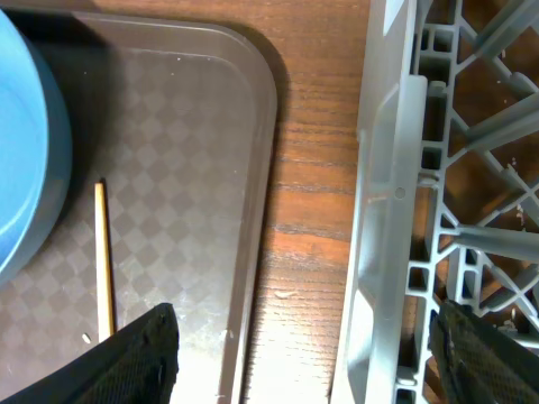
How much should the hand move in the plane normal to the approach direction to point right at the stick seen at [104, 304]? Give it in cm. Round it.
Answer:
12 centimeters to the left, 8 centimeters down
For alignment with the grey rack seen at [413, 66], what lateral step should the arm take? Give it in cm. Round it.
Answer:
4 centimeters to the right
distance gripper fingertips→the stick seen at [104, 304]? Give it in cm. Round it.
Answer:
18 centimeters
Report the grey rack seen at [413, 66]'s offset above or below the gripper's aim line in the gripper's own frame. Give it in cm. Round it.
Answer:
6 centimeters up
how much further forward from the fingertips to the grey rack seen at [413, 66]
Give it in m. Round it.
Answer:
0.07 meters
